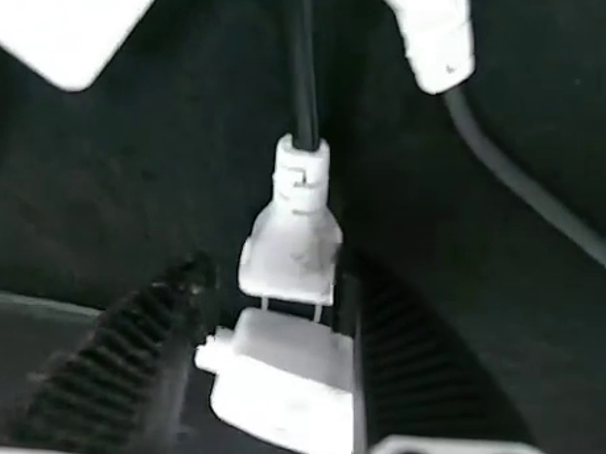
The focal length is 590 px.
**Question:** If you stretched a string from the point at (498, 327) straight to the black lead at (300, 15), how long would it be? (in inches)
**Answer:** 3.6 inches

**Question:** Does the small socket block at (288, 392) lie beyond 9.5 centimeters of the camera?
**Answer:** yes

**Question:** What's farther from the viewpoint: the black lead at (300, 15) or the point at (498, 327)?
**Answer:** the point at (498, 327)

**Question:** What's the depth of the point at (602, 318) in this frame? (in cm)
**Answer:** 14.2 centimeters

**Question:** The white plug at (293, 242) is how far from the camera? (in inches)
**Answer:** 4.8 inches

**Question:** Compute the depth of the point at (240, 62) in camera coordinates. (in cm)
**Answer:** 11.1 centimeters

